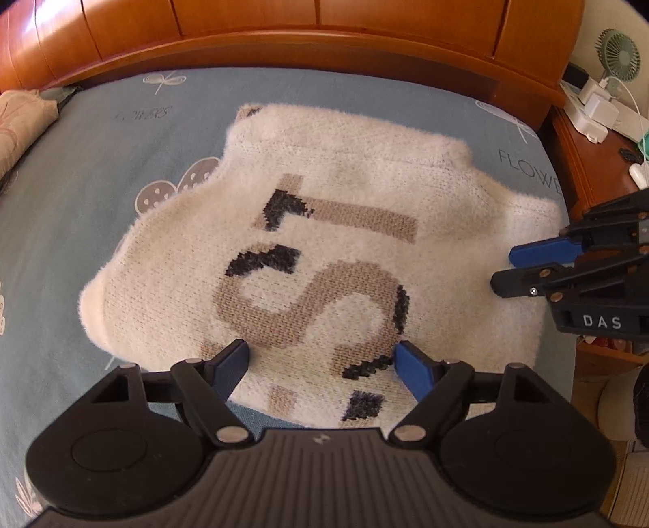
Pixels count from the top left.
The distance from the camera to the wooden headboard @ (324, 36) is 32.6 centimeters.
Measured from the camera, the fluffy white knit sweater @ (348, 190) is 19.1 centimeters away.
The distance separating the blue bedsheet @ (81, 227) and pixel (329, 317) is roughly 34.1 centimeters.
